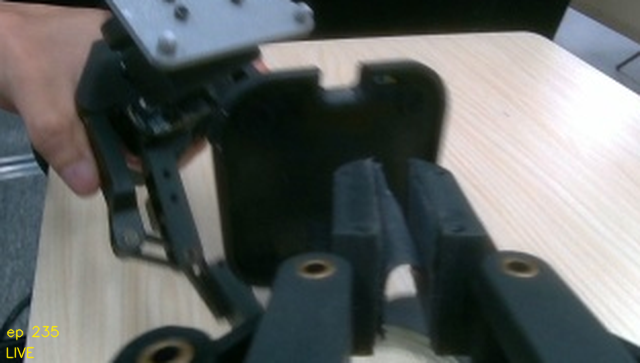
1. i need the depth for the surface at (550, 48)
56.3 centimeters
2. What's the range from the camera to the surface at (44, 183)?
121.5 centimeters
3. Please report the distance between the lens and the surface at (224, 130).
11.9 centimeters
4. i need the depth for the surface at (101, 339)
23.1 centimeters
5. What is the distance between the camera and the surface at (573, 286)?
27.6 centimeters
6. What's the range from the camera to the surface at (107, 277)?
25.7 centimeters
